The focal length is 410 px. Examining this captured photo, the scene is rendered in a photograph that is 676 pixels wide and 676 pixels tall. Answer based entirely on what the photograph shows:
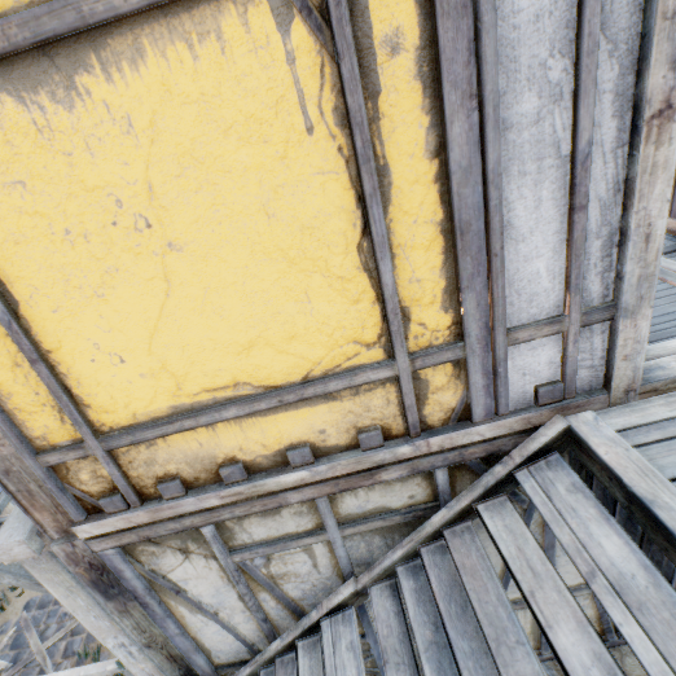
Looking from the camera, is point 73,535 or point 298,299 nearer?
point 298,299

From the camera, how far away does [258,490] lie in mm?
2511

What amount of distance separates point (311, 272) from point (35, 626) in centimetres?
666

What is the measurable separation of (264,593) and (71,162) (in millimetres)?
3047

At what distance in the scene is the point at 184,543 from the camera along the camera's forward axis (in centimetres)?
268

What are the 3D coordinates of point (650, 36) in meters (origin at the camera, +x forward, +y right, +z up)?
(1.70, 1.17, 1.13)

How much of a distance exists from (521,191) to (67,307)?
2.17m

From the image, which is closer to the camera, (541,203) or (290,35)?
(290,35)

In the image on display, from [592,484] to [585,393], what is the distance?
0.52 m

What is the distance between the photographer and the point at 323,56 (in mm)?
1604

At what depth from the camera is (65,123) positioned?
157cm

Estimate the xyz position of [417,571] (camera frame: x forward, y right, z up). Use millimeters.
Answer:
(2690, 508, -1526)

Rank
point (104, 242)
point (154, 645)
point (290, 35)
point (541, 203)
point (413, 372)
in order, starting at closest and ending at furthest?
point (290, 35) < point (104, 242) < point (541, 203) < point (413, 372) < point (154, 645)

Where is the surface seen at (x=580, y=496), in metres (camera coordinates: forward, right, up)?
(2.20, 1.24, -0.82)

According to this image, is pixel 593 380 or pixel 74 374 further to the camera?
pixel 593 380

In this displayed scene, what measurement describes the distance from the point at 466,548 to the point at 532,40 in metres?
2.53

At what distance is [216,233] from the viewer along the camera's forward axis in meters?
1.84

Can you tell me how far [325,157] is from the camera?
5.79 feet

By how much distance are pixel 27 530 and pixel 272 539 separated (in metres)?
1.64

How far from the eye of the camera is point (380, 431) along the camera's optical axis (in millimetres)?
2432

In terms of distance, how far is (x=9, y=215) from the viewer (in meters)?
1.68

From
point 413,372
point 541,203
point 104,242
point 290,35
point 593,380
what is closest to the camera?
point 290,35

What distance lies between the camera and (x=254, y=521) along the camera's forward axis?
2666mm
